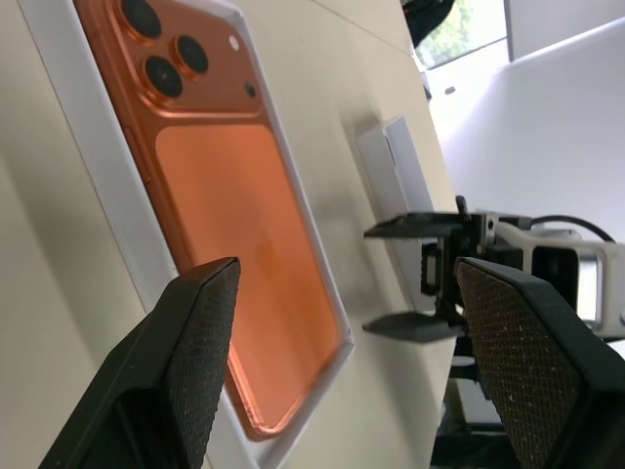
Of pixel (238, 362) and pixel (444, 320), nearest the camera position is pixel (238, 362).
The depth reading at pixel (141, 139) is 118 millimeters.
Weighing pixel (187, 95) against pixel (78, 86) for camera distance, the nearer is pixel (78, 86).
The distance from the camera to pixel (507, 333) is 78 millimeters.
